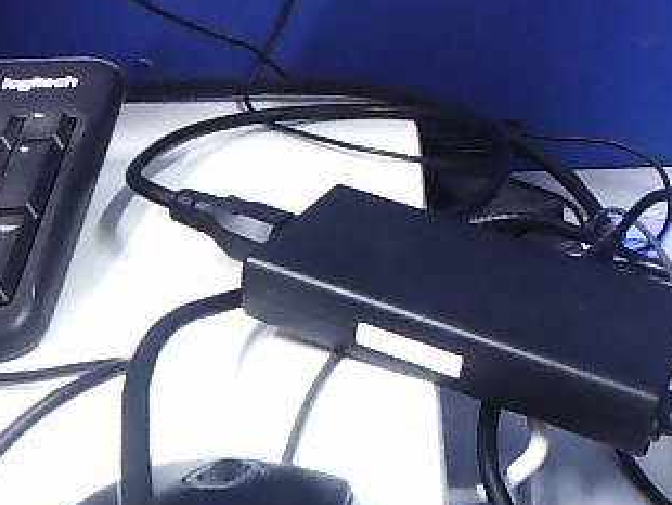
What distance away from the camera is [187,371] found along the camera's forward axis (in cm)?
31.2

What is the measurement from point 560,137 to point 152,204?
0.251m

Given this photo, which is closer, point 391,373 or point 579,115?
point 391,373

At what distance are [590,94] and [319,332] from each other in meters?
0.292

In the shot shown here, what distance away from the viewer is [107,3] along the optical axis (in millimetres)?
522

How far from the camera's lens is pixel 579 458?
1.158 feet

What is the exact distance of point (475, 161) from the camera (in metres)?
0.487

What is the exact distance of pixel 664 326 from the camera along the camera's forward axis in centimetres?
30.6

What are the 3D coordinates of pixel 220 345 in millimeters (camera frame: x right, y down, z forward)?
(-37, 30, 323)

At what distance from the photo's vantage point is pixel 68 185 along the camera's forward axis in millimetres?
363

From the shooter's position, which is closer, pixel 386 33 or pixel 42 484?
pixel 42 484

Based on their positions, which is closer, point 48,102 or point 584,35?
point 48,102

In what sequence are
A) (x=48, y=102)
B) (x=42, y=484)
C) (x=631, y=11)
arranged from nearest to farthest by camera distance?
(x=42, y=484) < (x=48, y=102) < (x=631, y=11)

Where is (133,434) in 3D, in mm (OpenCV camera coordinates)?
(-44, 40, 219)

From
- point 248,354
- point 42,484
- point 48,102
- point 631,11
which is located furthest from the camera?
point 631,11

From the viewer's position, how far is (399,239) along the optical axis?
339 mm

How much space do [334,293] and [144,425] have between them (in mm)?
101

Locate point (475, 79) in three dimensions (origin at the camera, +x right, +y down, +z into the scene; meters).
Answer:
(0.077, -0.095, 0.539)

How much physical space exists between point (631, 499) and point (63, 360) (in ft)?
0.642

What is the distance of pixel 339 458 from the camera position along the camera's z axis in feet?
0.890

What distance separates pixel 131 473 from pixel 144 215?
0.198m

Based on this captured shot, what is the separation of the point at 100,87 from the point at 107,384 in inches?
5.73

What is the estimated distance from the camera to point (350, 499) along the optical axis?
23.1 centimetres
